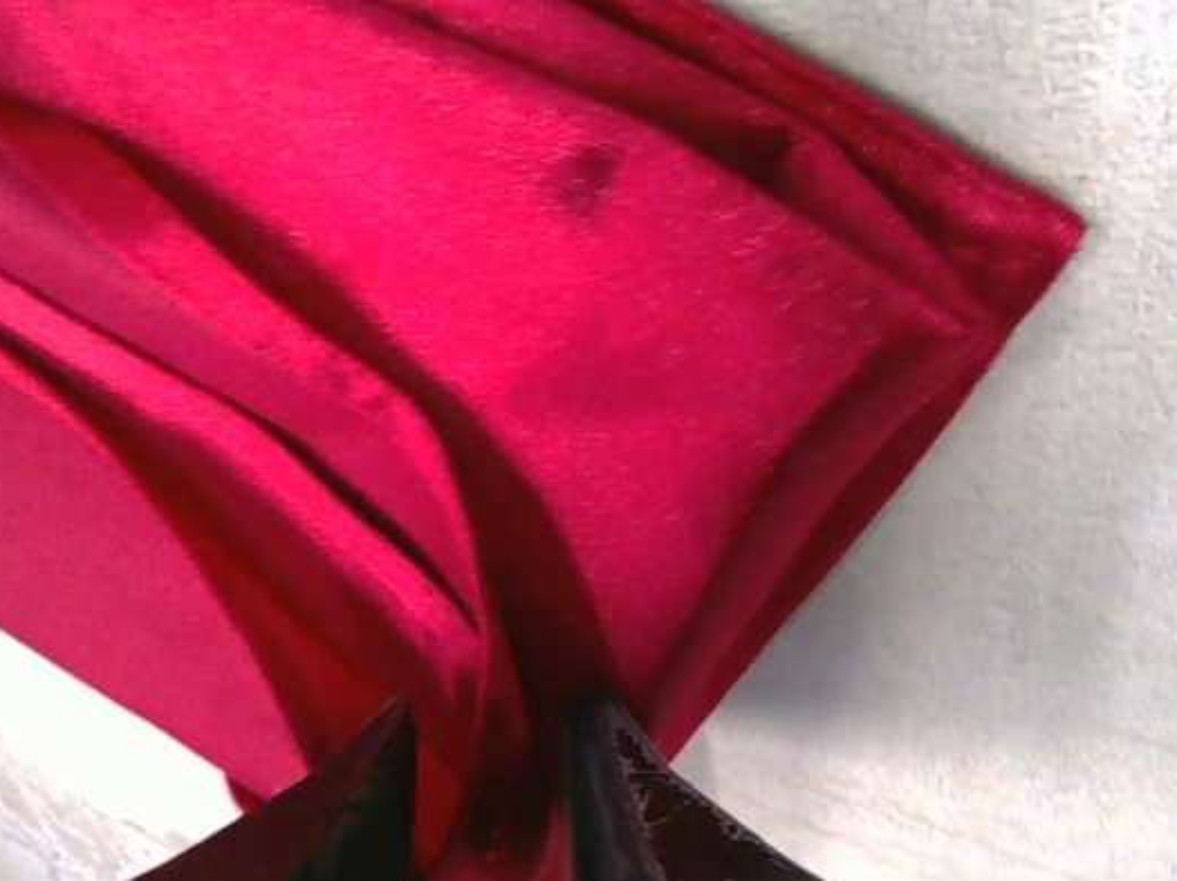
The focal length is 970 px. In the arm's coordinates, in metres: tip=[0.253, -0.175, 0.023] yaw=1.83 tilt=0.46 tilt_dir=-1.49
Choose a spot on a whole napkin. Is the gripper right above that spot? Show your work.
Whole napkin: pixel (377, 348)
Going straight down, the gripper lands at: (504, 710)
Gap right in the picture ≈ -0.017 m
Gap up in the picture ≈ 0.058 m
Picture right, in the arm's axes = (cos(yaw), sin(yaw)) = (cos(1.83), sin(1.83)) = (-0.256, 0.967)
Picture up, in the arm's axes = (-sin(yaw), cos(yaw)) = (-0.967, -0.256)
Move = gap right × picture right + gap up × picture up = -0.017 × (-0.256, 0.967) + 0.058 × (-0.967, -0.256) = (-0.052, -0.031) m
New position = tip + move = (0.253, -0.175) + (-0.052, -0.031) = (0.201, -0.206) m
Length of the move = √((-0.052)² + (-0.031)²) = 0.061 m
Lined up (within 0.02 m)? 0.061 ≥ 0.02, so no
